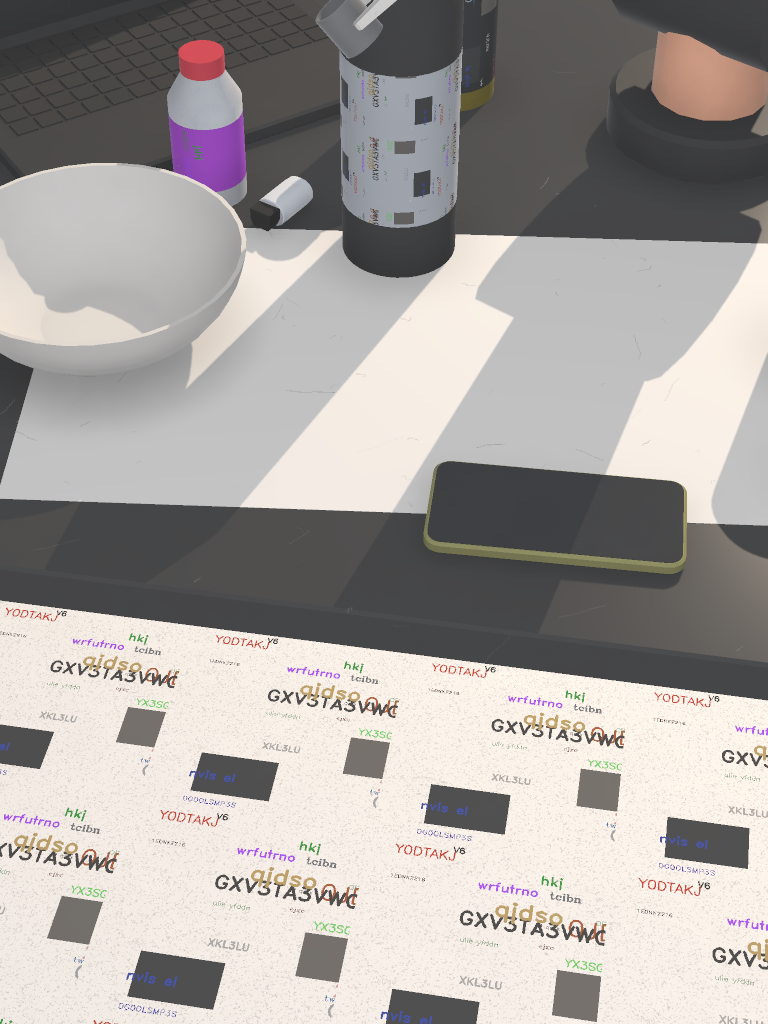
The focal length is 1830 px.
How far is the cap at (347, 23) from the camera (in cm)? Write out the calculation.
Physical size ≈ 2.2 cm
Edge pixels: (331, 39), (364, 9)
Size in the image = √((364 − 331)² + (39 − 9)²) = 45 px
Distance from the camera = focal length × physical size / size in the image = 1830 × 2.2 / 45 = 89.5 cm
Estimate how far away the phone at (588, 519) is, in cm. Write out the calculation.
Physical size ≈ 14.6 cm
Edge pixels: (428, 505), (686, 528)
Size in the image = √((686 − 428)² + (528 − 505)²) = 259 px
Distance from the camera = focal length × physical size / size in the image = 1830 × 14.6 / 259 = 103.2 cm
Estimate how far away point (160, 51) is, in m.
1.39
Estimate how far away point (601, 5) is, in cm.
147.1
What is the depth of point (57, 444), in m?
1.09
